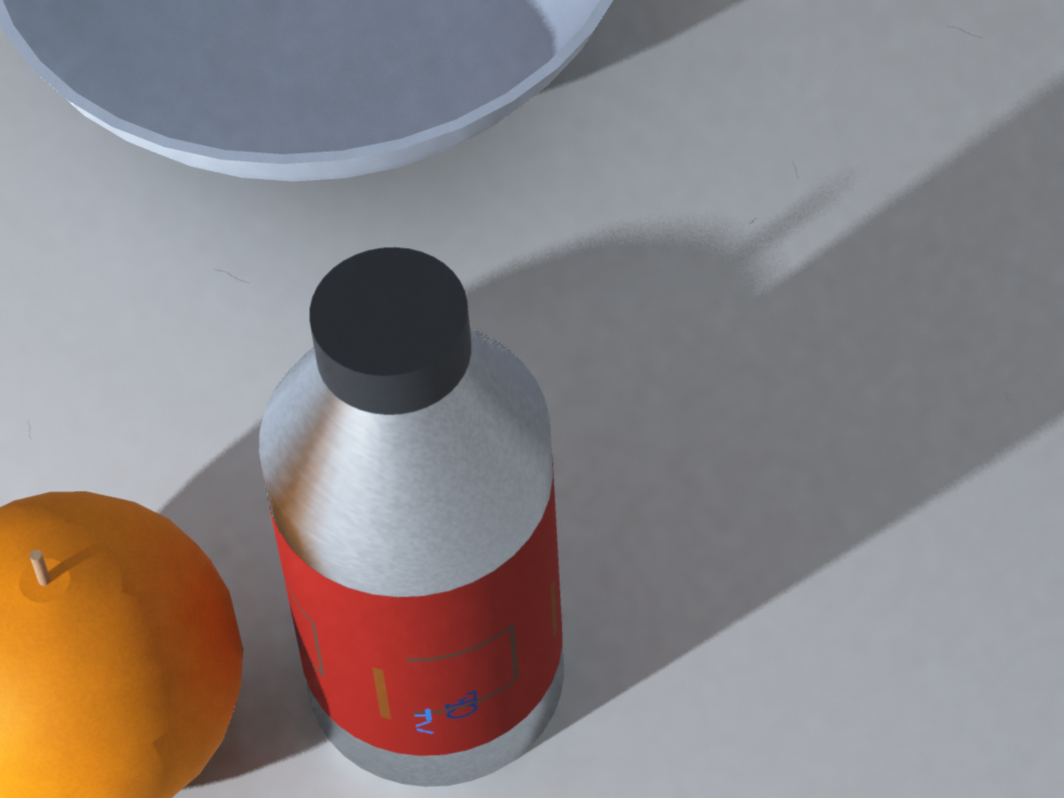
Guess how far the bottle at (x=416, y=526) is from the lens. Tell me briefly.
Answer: Around 569 millimetres.
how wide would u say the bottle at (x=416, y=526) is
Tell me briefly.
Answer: Looks like 57 millimetres.
